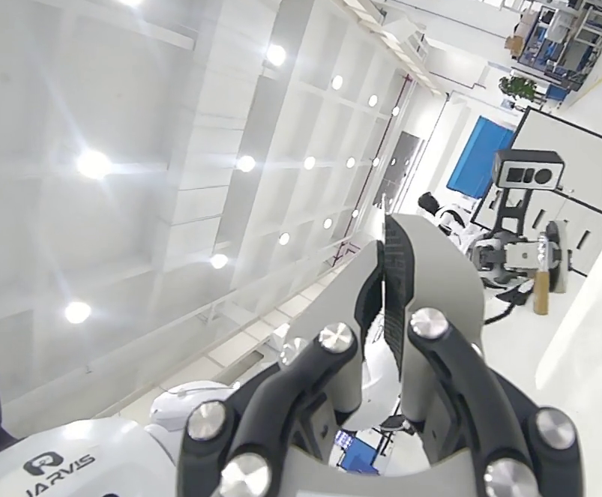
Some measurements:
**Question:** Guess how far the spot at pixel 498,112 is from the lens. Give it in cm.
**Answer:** Roughly 528.9 cm from the viewpoint.

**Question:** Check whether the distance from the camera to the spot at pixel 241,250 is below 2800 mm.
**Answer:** No

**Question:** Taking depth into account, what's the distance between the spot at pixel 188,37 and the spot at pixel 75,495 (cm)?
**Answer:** 361.5 cm

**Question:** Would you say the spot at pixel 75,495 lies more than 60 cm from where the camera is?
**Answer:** No

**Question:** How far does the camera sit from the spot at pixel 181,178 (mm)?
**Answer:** Approximately 3705 mm.

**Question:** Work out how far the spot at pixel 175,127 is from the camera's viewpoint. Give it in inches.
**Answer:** Looks like 140.6 in.

